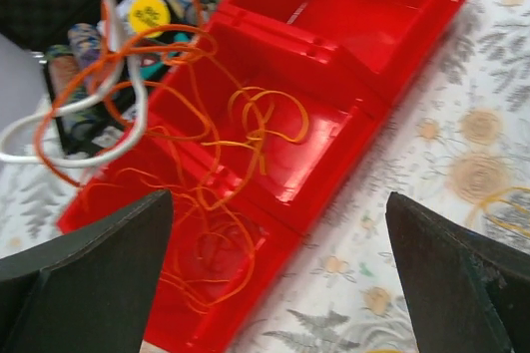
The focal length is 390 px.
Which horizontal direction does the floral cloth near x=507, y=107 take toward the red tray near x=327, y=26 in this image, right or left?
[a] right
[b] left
[b] left
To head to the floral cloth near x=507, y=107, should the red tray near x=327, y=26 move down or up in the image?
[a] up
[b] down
[b] down
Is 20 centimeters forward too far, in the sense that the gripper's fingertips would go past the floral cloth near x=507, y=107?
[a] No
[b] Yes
[b] Yes
